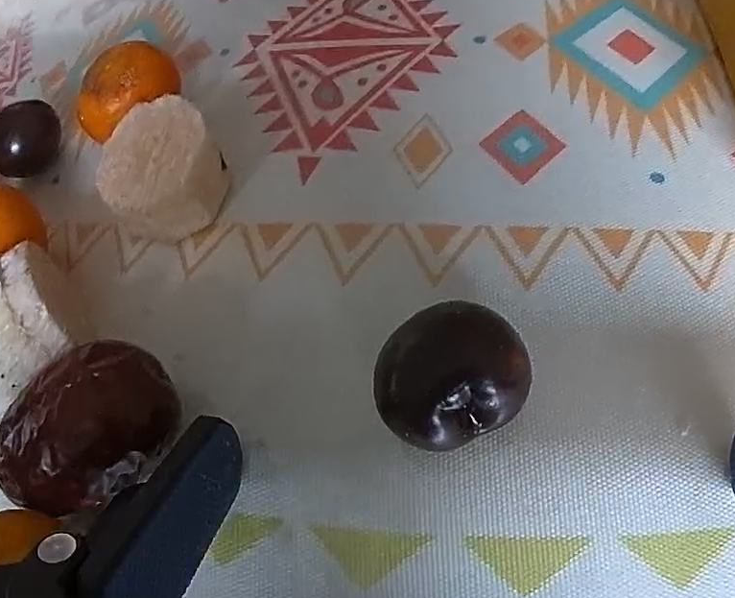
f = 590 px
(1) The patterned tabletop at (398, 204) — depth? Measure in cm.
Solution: Looks like 14.4 centimetres.
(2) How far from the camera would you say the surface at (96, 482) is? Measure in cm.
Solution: Maybe 10.5 centimetres.
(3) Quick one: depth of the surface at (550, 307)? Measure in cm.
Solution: 12.5 centimetres, roughly.
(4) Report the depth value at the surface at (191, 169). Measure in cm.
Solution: Around 13.3 centimetres.
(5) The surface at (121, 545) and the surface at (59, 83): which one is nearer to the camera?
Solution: The nearer one is the surface at (121, 545).
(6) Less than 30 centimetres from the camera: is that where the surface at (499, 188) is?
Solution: Yep.
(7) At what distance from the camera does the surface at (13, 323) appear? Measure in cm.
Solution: It's about 11.2 centimetres away.
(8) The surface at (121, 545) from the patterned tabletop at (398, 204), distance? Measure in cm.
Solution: Roughly 10.1 centimetres.
